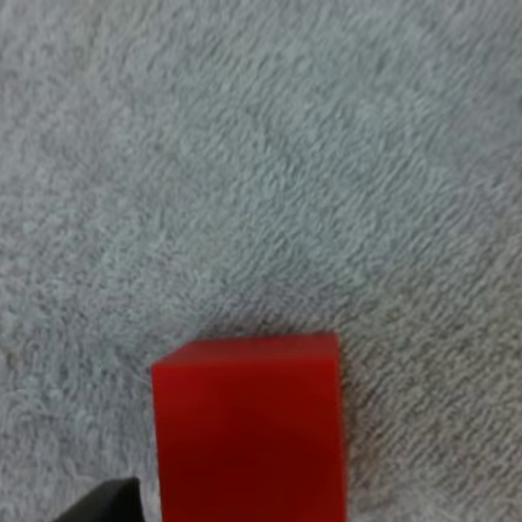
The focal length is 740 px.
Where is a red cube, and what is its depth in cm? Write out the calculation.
Location: (250, 408)
Edges: (157, 443), (342, 432)
Span in the image = √((342 - 157)² + (443 - 432)²) = 185 px
Real span ≈ 3.8 cm
Depth = focal length · real span / span in the image = 740 · 3.8 / 185 = 15.2 cm
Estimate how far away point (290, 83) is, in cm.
18.5
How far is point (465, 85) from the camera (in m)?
0.184
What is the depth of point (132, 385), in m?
0.191
